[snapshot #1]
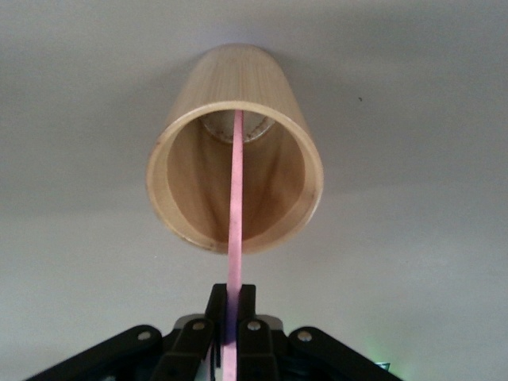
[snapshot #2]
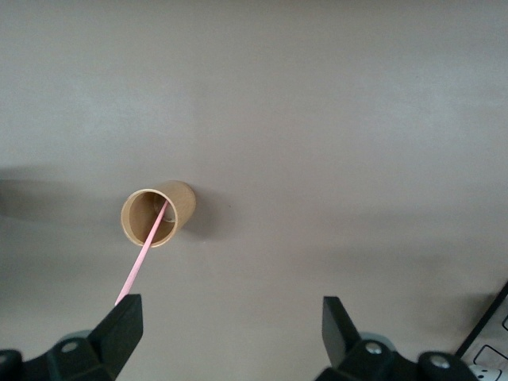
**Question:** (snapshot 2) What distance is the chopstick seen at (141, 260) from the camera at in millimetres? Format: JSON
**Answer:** {"estimate_mm": 392}

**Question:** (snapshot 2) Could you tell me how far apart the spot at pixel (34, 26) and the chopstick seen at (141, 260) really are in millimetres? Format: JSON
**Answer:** {"estimate_mm": 422}

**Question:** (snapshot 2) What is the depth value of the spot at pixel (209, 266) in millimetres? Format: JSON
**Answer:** {"estimate_mm": 556}

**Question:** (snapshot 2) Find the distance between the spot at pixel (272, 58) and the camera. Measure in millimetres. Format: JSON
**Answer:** {"estimate_mm": 499}

